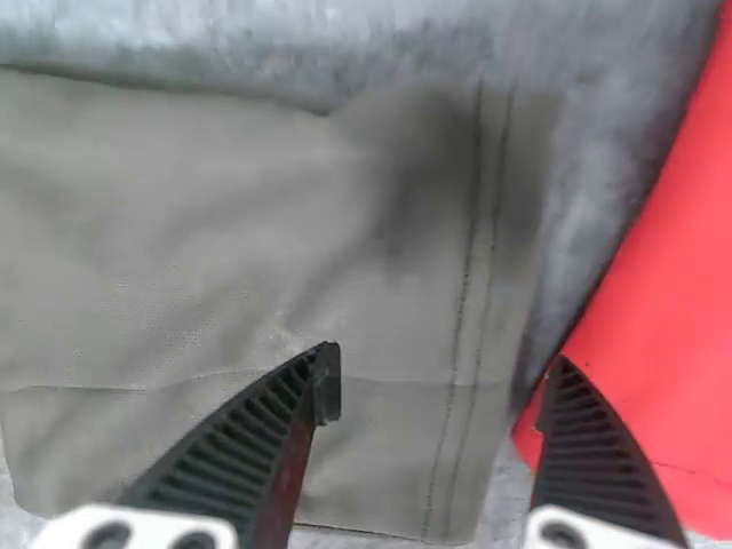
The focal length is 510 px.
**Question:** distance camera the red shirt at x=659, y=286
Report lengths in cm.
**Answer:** Around 15 centimetres

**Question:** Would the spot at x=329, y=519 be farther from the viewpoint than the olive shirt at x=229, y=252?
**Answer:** Yes

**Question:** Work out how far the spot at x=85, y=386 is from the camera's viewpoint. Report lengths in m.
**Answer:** Around 0.20 metres

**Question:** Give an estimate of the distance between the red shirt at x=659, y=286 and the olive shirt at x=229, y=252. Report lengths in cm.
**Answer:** Around 14 centimetres

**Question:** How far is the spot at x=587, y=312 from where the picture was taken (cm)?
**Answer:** Around 17 centimetres

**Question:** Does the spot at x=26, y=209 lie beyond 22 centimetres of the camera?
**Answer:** No

